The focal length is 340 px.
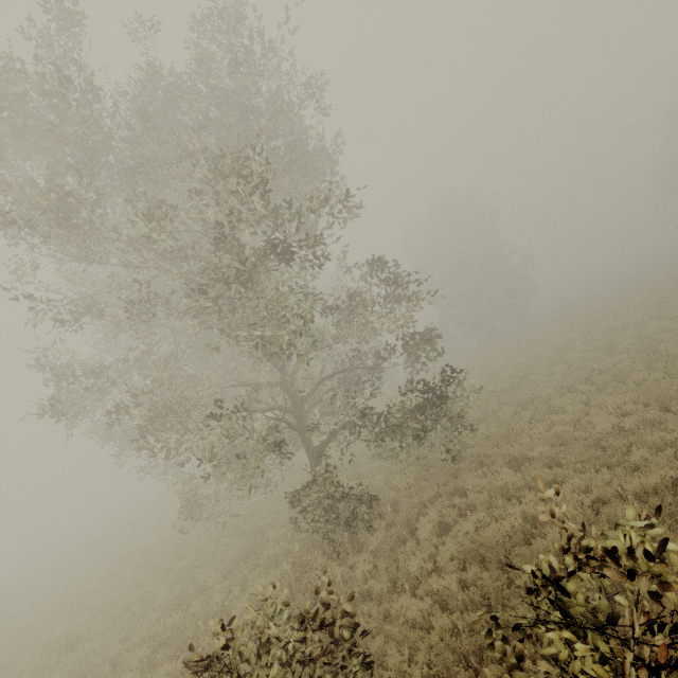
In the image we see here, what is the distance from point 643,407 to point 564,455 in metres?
3.12

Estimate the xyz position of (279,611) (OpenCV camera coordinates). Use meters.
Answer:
(-0.75, 3.43, 4.27)

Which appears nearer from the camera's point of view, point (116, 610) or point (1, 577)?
point (116, 610)

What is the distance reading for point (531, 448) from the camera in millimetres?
10586

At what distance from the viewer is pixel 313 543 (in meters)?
11.1

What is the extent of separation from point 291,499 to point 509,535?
18.3 ft

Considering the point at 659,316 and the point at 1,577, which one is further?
the point at 1,577

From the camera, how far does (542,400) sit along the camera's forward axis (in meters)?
13.1

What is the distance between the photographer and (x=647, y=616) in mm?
2623

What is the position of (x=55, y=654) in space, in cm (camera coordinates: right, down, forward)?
(-984, 1095, 1177)

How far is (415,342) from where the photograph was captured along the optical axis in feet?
42.0

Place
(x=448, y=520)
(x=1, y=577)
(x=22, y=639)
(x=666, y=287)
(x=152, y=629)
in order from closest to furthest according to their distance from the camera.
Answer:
(x=448, y=520) → (x=152, y=629) → (x=22, y=639) → (x=666, y=287) → (x=1, y=577)

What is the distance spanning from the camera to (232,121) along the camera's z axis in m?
11.2

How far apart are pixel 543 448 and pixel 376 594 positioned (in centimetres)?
612

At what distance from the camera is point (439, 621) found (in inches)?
233

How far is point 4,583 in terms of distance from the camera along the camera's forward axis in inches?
1105

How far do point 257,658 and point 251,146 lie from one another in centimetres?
784

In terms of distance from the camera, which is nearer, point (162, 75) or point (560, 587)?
point (560, 587)

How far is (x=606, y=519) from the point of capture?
21.4 ft

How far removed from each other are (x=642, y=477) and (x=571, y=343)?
52.6 ft

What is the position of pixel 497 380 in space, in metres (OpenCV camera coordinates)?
(9.58, 2.53, 20.52)

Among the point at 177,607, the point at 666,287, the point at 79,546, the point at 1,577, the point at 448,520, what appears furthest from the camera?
the point at 1,577
